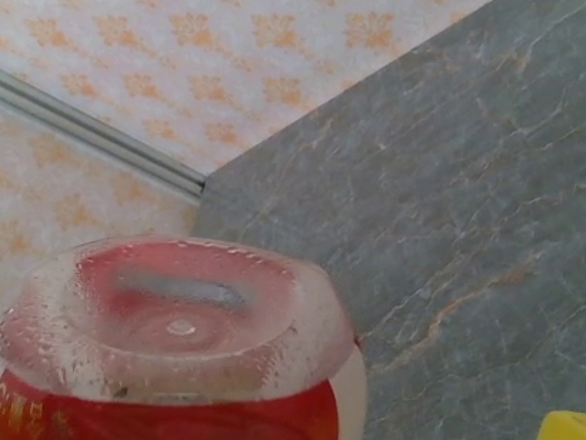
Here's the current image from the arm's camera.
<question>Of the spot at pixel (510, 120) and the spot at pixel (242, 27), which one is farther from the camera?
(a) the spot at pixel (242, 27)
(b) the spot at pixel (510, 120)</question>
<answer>(a)</answer>
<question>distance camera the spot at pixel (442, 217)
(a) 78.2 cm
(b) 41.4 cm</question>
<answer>(b)</answer>
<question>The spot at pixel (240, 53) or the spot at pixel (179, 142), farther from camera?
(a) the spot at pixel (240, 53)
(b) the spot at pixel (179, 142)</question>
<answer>(b)</answer>
